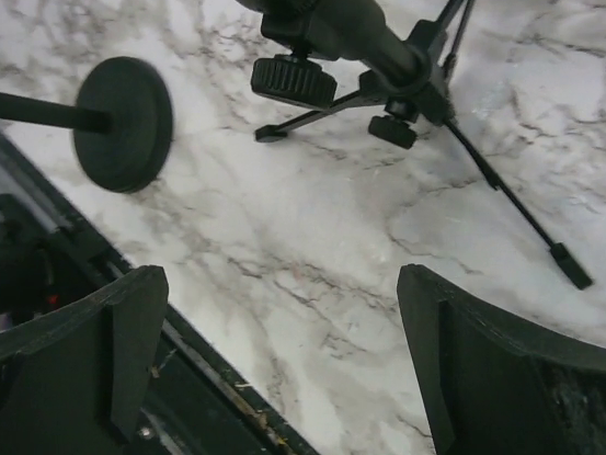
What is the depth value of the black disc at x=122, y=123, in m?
0.328

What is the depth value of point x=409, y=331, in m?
0.136

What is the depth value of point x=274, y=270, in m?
0.291

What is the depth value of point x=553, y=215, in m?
0.210

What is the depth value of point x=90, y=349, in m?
0.093

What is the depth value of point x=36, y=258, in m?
0.392

